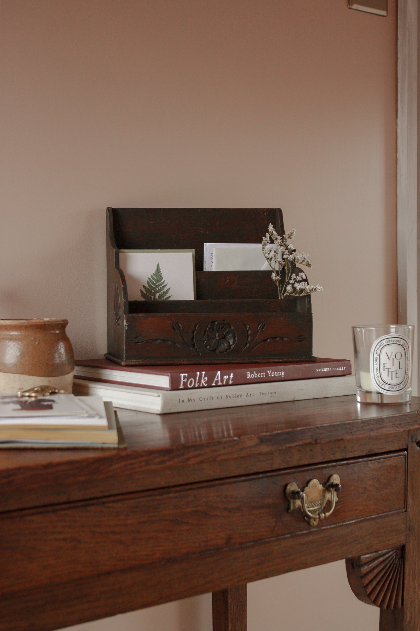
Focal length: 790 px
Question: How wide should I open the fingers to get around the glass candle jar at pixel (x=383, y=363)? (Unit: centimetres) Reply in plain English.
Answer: The glass candle jar at pixel (x=383, y=363) is approximately 7 cm in width.

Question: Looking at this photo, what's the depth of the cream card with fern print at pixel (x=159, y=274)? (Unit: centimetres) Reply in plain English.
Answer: From the viewpoint of this photo, the cream card with fern print at pixel (x=159, y=274) is 105 cm away.

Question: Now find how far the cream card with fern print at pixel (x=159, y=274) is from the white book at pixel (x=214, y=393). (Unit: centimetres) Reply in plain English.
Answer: Measured point to point, the white book at pixel (x=214, y=393) and the cream card with fern print at pixel (x=159, y=274) are 22 cm apart.

